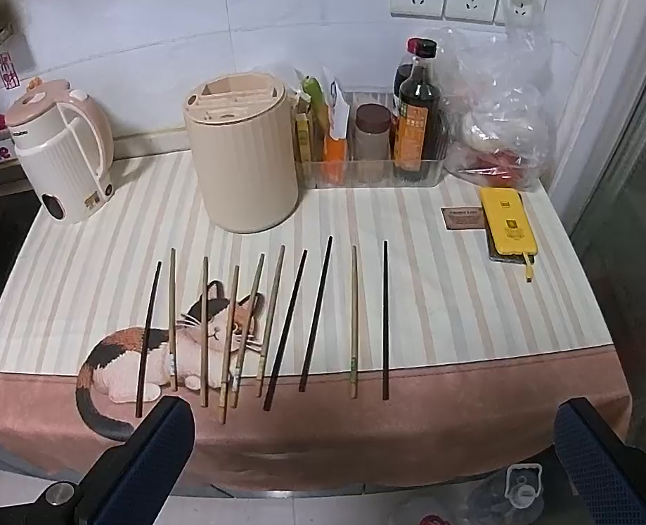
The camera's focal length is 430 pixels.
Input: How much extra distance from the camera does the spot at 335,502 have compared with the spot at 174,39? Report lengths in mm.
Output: About 400 mm.
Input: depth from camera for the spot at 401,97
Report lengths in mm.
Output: About 602 mm.
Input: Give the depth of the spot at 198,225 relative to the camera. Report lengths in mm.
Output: About 645 mm.
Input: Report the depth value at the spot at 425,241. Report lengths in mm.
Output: About 611 mm.
